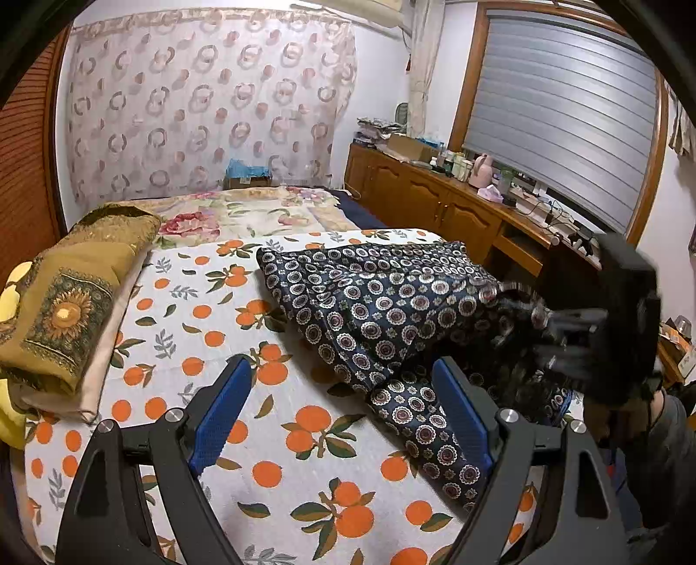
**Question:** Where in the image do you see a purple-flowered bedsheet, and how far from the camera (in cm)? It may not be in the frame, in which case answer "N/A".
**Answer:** N/A

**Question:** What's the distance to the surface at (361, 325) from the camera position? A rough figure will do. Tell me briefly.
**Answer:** The distance from the camera to the surface at (361, 325) is 21 cm.

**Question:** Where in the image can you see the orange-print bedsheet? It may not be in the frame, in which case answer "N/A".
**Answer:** (209, 348)

